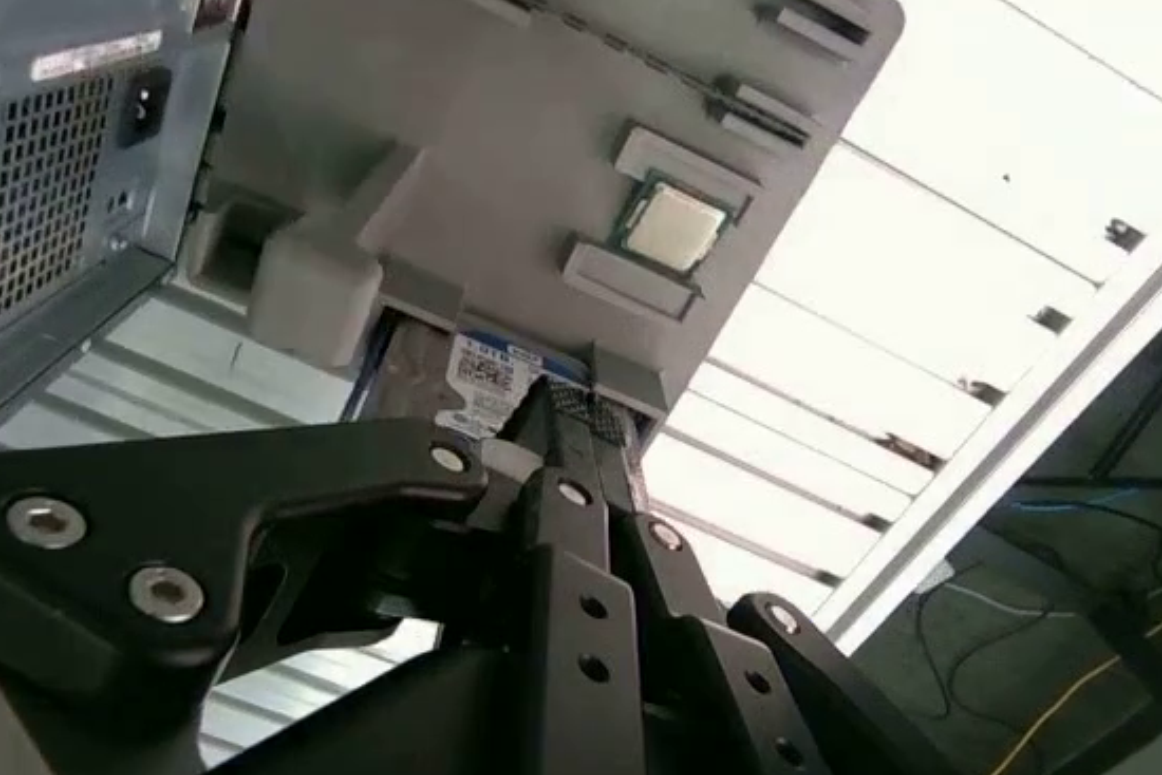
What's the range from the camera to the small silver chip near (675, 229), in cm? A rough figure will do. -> Around 33 cm.
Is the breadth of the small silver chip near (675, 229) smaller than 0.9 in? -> No.
